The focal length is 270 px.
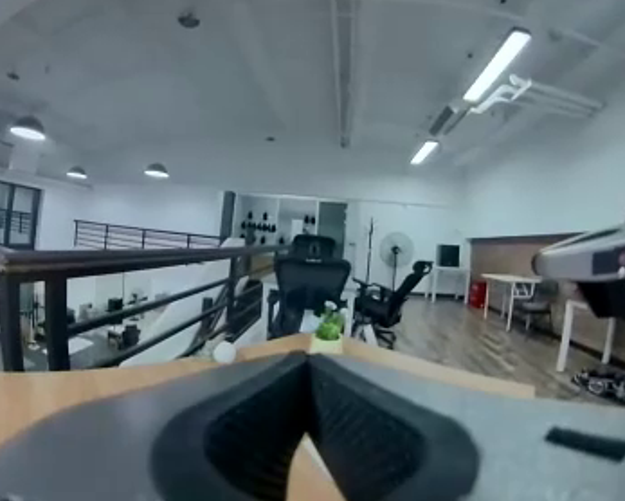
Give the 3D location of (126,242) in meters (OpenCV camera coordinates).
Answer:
(-4.017, -0.098, 5.231)

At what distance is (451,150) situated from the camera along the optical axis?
5106 millimetres

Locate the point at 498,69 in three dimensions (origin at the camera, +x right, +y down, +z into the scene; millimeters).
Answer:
(1784, -1671, 1943)

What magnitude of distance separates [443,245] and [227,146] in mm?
5078

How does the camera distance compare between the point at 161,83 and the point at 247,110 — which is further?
the point at 247,110

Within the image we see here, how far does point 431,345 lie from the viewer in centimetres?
306.3

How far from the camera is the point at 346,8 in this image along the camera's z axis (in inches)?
80.28

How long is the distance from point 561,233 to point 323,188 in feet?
13.808

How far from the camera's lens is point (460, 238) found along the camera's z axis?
5.634 meters

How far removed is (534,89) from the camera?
2.149 metres

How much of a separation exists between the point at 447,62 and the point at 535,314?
12.448 ft

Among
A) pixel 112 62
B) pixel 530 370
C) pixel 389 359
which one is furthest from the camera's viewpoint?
pixel 112 62

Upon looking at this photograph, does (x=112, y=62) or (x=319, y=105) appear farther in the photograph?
(x=319, y=105)

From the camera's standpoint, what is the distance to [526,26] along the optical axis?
5.464 ft

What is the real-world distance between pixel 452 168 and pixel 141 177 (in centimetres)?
690.2

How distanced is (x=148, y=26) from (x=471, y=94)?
3818 millimetres

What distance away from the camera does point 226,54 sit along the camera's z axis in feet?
9.516

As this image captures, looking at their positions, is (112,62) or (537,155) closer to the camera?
(112,62)

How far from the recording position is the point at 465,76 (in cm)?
291.8

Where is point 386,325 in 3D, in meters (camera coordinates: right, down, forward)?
(0.752, 0.774, 2.724)

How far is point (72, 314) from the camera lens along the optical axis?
218.96 inches

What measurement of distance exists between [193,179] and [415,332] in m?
4.956

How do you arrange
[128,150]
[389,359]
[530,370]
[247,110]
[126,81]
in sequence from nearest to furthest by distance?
[389,359] → [530,370] → [126,81] → [247,110] → [128,150]
